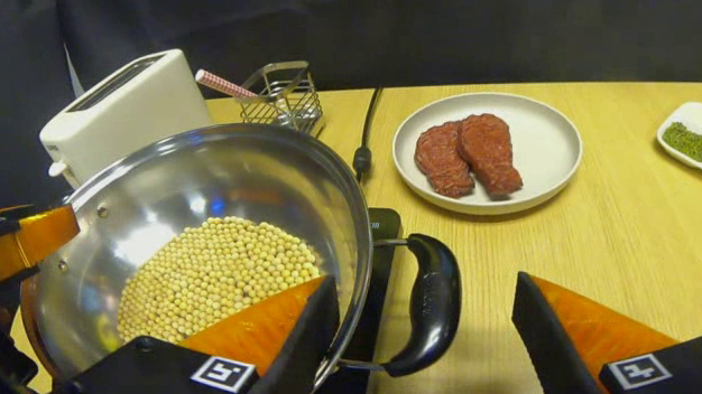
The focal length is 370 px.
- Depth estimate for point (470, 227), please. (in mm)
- That's 316 millimetres.
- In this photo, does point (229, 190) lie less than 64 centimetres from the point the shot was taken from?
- Yes.
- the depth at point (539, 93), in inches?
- About 17.8 inches.
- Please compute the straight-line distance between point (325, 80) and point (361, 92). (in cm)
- 9.2 centimetres or so.
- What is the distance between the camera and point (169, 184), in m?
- Roughly 0.285 metres from the viewpoint.
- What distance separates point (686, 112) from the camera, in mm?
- About 308 millimetres from the camera.
